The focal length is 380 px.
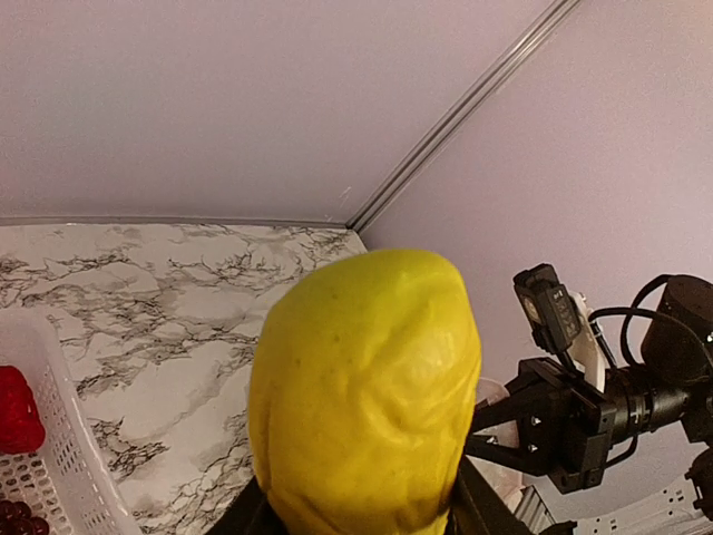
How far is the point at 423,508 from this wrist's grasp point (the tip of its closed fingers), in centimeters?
2.9

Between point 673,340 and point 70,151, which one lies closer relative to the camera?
point 673,340

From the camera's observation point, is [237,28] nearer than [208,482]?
No

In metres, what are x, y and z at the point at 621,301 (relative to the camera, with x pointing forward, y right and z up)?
(0.562, 0.458, -0.047)

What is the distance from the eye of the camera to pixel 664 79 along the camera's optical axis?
468mm

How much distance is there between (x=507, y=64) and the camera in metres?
0.64

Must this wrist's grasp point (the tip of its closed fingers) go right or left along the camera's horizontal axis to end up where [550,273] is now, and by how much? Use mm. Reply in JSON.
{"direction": "right", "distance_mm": 114}

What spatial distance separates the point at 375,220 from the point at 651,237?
0.60m

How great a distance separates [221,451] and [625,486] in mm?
747

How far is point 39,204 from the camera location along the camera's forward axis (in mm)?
371

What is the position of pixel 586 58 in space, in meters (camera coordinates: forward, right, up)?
(0.559, 0.433, 0.420)

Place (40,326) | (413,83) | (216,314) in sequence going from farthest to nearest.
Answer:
(413,83) > (216,314) > (40,326)

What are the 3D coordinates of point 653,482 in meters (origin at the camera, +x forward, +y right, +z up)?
(0.514, 0.575, -0.410)

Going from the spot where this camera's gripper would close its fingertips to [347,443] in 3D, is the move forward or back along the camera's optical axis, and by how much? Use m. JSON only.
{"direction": "back", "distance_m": 0.037}

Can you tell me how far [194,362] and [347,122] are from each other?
449 mm

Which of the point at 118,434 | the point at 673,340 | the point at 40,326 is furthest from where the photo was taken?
the point at 118,434

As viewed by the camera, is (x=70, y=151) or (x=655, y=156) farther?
(x=655, y=156)

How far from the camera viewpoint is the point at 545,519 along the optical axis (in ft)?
2.05

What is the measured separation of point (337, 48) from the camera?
0.46m

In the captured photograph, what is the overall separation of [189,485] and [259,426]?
360mm

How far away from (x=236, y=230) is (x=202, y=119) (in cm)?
21.8

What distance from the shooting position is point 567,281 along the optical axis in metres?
0.62

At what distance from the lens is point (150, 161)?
1.468ft

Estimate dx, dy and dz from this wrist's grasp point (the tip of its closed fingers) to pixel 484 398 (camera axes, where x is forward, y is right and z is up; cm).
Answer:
(14.5, 8.1, -3.1)

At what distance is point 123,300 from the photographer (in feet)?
1.32

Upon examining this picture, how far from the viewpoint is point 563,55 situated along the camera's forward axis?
0.59m

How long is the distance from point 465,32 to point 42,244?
2.370 ft
